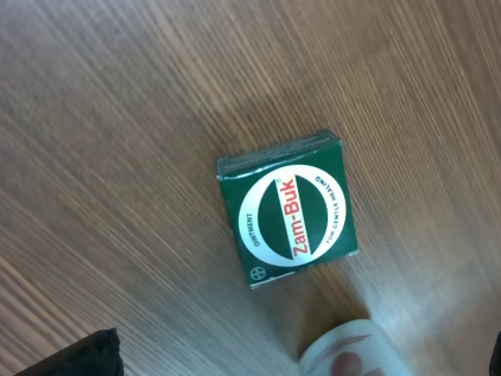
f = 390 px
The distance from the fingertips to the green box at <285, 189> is 104 mm.
